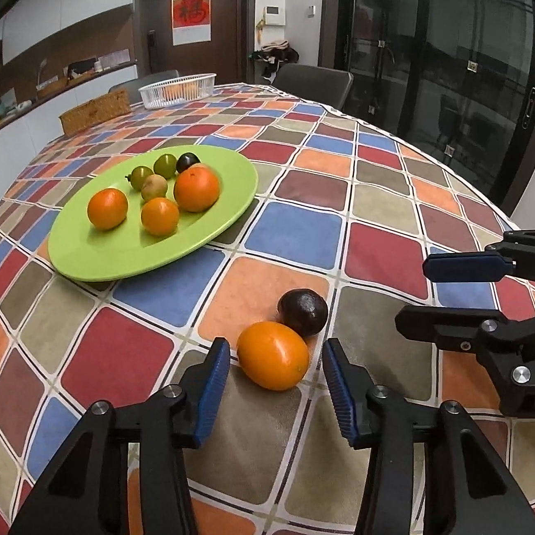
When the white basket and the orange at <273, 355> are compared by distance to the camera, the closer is the orange.
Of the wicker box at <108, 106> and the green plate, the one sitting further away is the wicker box.
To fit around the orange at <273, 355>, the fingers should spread 0.036m.
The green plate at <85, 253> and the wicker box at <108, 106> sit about 0.773m from each other.
